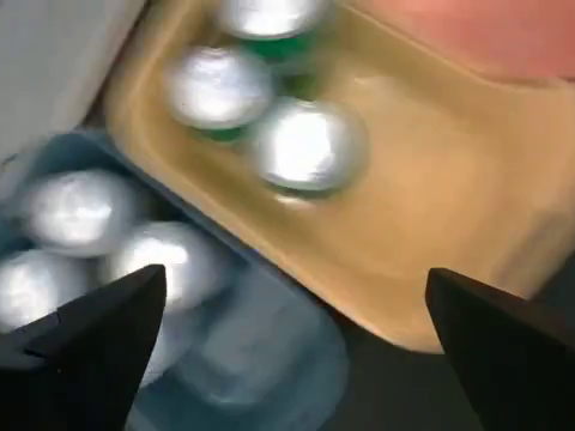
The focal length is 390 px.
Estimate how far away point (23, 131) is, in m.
0.443
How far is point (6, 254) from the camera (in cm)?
29.6
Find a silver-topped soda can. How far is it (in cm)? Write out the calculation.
Pixel: (219, 82)
Opposite edges: (200, 129), (240, 49)
Size in pixels = √((240 − 200)² + (129 − 49)²) = 89 px
Physical size ≈ 5.6 cm
Depth = focal length × physical size ÷ size in pixels = 390 × 5.6 ÷ 89 = 24.5 cm
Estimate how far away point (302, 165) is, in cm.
22.8
